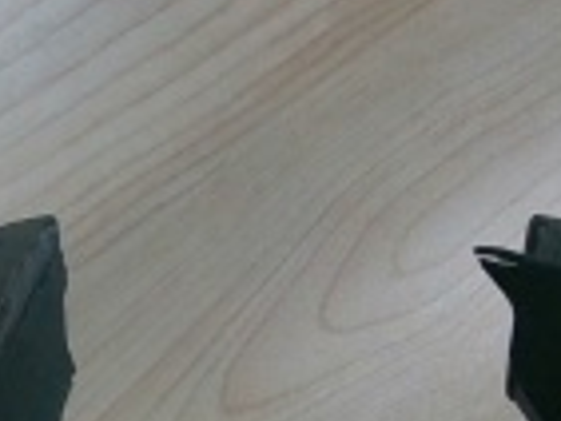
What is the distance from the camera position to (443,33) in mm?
216

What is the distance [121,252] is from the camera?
20.1cm

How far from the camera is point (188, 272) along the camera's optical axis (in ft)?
0.666

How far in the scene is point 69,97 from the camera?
20.2 cm

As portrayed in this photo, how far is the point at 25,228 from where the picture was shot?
11.0 cm

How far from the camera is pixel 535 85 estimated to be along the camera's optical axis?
0.219m

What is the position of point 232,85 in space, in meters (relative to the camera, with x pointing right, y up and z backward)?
(-0.012, 0.029, -0.208)

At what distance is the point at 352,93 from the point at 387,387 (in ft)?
0.234

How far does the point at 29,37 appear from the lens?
0.202 metres

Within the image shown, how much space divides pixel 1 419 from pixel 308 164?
13.6cm

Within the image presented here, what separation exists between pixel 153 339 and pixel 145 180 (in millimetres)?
37

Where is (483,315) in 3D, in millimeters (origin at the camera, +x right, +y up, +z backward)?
(49, -26, -212)

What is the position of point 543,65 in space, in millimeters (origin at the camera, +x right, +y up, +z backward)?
(64, 35, -219)

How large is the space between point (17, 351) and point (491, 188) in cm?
15.1

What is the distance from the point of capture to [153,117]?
0.672ft

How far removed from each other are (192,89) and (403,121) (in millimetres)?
51

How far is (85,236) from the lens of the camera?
7.88 inches

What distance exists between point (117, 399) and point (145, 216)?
0.143ft
